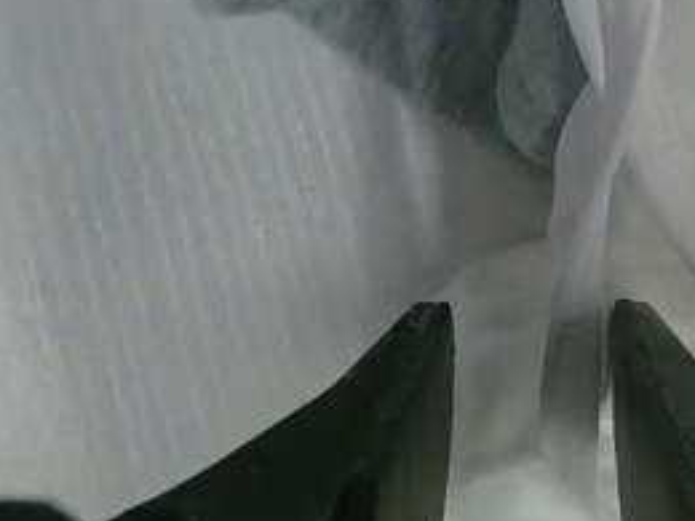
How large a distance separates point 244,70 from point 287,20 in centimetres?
1.0

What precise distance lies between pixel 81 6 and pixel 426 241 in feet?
0.211

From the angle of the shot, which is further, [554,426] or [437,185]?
[437,185]

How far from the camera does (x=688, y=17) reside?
0.126 metres

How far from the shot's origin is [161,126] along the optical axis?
0.167 metres

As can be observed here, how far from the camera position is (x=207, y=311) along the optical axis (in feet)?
0.569

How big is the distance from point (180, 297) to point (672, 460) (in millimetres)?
101

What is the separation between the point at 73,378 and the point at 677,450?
10.9 centimetres

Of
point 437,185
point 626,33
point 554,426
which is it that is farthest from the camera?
point 437,185

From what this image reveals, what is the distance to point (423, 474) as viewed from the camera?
0.110 metres

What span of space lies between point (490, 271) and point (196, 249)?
47mm

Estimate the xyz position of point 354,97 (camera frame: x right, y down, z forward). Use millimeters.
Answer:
(1, -26, 169)

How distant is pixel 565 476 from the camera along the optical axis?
15.4cm

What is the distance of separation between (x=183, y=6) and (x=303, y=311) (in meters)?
0.052

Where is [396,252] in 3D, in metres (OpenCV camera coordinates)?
(0.009, -0.001, 0.174)

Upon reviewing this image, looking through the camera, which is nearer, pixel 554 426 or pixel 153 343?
pixel 554 426

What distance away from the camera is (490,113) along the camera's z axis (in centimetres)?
16.9

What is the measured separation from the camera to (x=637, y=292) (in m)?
0.144

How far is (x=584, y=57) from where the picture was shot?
0.434 ft

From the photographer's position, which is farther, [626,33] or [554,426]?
[554,426]

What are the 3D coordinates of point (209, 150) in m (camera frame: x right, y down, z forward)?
(-0.021, -0.017, 0.169)

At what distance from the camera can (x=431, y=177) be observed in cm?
17.2

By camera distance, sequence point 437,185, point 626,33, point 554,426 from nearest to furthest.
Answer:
point 626,33 < point 554,426 < point 437,185
